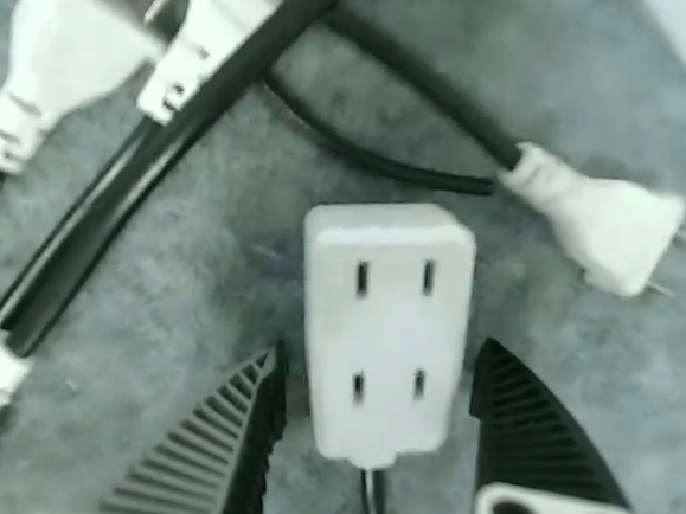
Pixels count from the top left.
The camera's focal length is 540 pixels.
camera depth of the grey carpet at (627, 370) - 0.113 metres
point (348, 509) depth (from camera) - 0.114 metres
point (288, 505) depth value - 0.111 metres
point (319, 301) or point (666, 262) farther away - Point (666, 262)
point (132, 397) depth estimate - 0.101 metres
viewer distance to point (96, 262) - 0.090 metres
